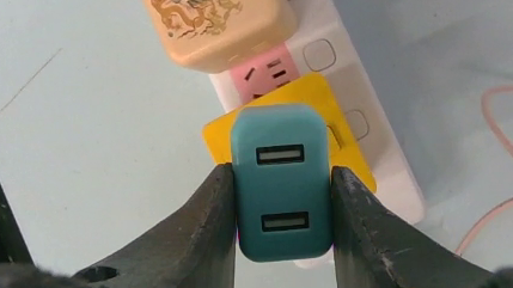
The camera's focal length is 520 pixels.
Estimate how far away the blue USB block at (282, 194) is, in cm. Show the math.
True size ≈ 4.1 cm
Opposite edges: (277, 105), (287, 260)
Size in pixels = sqrt((287 - 277)^2 + (260 - 105)^2) = 155 px
Distance = focal length * true size / size in pixels = 520 * 4.1 / 155 = 13.8 cm
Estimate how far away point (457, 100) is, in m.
0.298
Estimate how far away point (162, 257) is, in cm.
8.1
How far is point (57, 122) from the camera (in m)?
0.323
